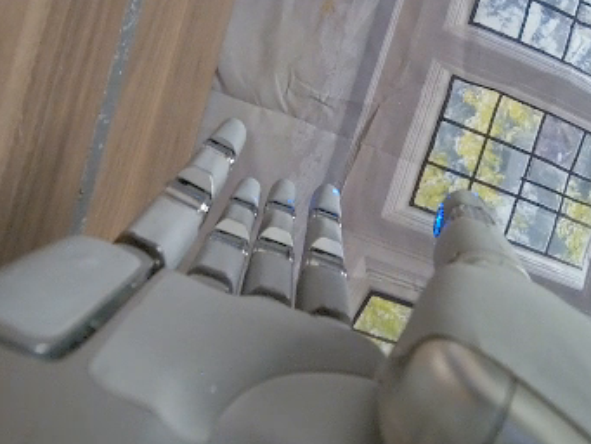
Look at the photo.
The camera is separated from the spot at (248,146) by 48.5 cm.
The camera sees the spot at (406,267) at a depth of 50.5 cm.
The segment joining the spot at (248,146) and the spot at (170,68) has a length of 17.7 cm.
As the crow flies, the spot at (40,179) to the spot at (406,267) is 42.3 cm.
